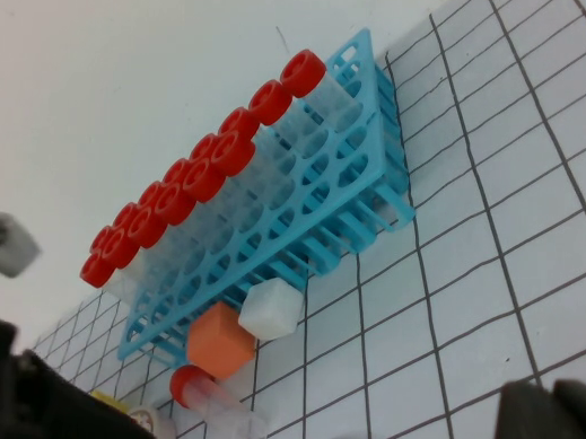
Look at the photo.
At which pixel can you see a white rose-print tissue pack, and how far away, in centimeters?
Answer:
Not in view.
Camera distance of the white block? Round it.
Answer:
43 centimetres.
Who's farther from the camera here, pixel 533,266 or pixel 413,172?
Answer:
Pixel 413,172.
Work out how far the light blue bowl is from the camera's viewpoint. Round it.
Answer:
Not in view.
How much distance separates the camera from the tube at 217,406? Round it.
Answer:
41 centimetres.
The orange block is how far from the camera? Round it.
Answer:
44 centimetres.
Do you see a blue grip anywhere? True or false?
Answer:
False.
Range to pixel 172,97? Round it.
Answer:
63 centimetres.
